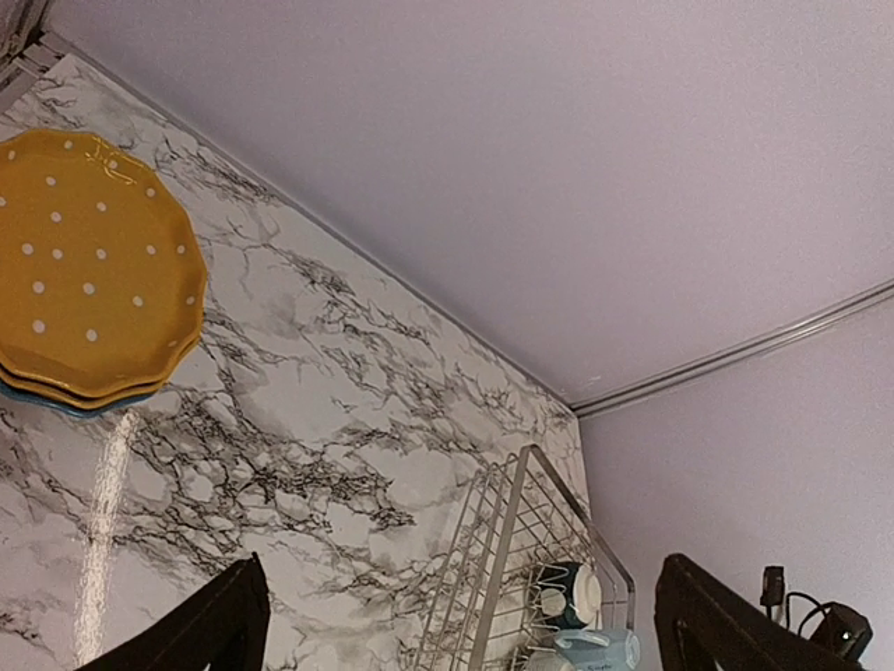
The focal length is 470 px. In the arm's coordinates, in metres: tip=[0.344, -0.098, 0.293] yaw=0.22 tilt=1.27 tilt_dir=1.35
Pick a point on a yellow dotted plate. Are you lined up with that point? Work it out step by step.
Yellow dotted plate: pixel (104, 276)
Where the gripper would land if it went straight down: (115, 576)
Offset right in the picture ~ -0.084 m
Offset up in the picture ~ 0.171 m
Picture right, in the arm's axes = (cos(yaw), sin(yaw)) = (cos(0.22), sin(0.22)) = (0.976, 0.218)
Picture up, in the arm's axes = (-sin(yaw), cos(yaw)) = (-0.218, 0.976)
Move = offset right * picture right + offset up * picture up = -0.084 * (0.976, 0.218) + 0.171 * (-0.218, 0.976) = (-0.119, 0.149) m
Target = tip + move = (0.344, -0.098) + (-0.119, 0.149) = (0.225, 0.051) m
Length of the move = sqrt((-0.119)**2 + 0.149**2) = 0.191 m
Lined up (within 0.02 m)? 0.191 >= 0.02, so no
